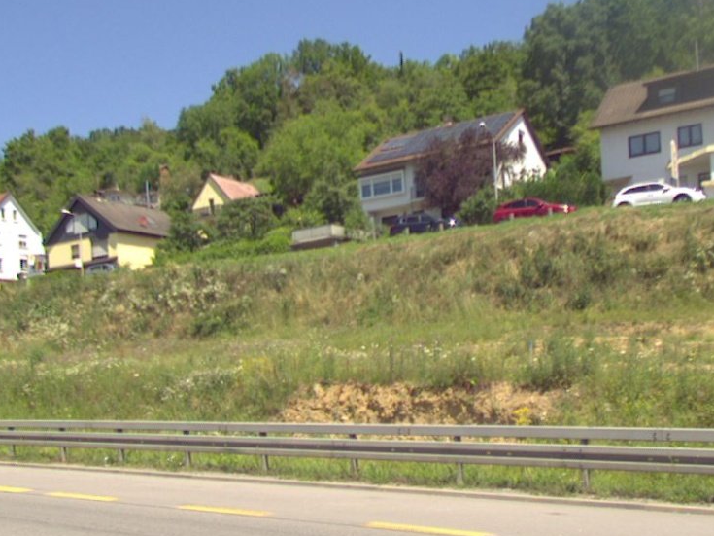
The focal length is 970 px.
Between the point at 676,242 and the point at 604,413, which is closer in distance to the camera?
the point at 604,413

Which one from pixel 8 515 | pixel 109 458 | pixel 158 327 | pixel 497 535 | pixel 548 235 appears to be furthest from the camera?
pixel 158 327

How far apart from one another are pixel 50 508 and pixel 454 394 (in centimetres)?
1051

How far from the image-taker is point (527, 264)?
40.8 m

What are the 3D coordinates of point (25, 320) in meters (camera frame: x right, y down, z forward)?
(-18.58, 2.80, 53.38)

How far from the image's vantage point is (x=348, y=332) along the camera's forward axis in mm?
42507

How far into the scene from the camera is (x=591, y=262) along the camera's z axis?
131 ft

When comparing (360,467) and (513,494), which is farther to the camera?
(360,467)

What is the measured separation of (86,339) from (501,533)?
4320cm

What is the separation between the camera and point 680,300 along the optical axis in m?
36.5

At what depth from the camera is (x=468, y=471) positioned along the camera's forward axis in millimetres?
16812

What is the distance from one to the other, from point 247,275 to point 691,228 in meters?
22.2

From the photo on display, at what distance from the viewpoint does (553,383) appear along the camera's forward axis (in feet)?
64.6

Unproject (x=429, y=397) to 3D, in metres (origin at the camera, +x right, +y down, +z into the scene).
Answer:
(1.62, 2.78, 21.43)

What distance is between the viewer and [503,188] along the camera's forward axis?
230 feet

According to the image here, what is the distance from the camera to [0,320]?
2164 inches

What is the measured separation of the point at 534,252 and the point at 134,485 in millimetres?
28658

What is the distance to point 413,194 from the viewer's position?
72.6m

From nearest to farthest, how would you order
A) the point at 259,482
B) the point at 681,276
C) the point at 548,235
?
the point at 259,482 < the point at 681,276 < the point at 548,235

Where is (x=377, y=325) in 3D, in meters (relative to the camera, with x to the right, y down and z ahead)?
(0.88, 2.45, 42.33)

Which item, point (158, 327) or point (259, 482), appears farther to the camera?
point (158, 327)

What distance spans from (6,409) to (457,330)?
56.7 feet

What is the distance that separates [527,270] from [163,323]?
18314mm
